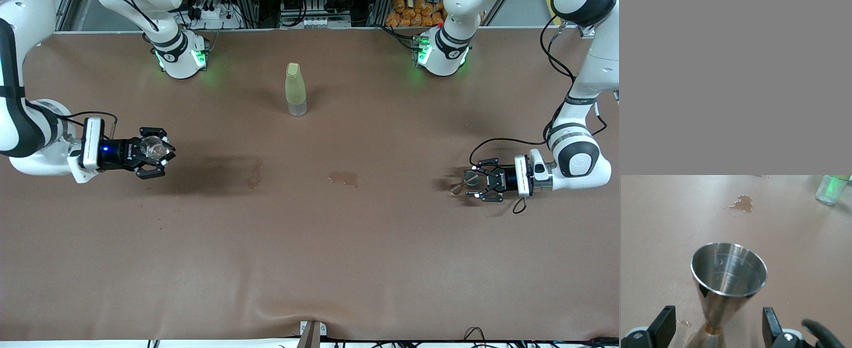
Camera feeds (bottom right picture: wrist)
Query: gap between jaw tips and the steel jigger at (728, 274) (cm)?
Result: around 4.7 centimeters
